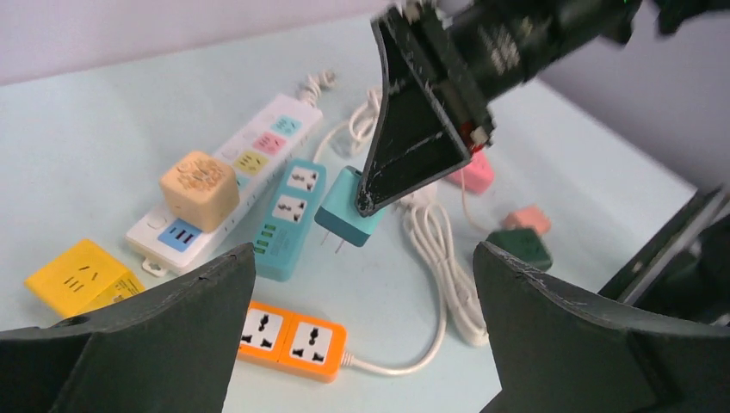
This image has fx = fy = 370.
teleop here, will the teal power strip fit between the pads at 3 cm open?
no
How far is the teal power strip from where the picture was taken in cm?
roughly 42.7 cm
